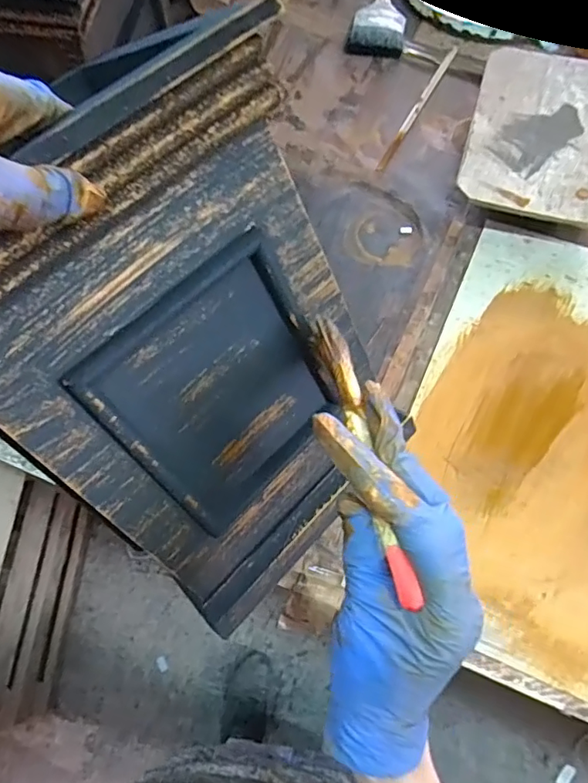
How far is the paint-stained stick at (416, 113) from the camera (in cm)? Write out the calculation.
Opposite edges: (456, 46), (377, 171)
Real size ≈ 19.2 cm
Size in pixels = √((456 - 377)² + (171 - 46)²) = 148 px
Focal length ≈ 530 px
Distance from the camera = focal length · real size / size in pixels = 530 · 19.2 / 148 = 68.8 cm
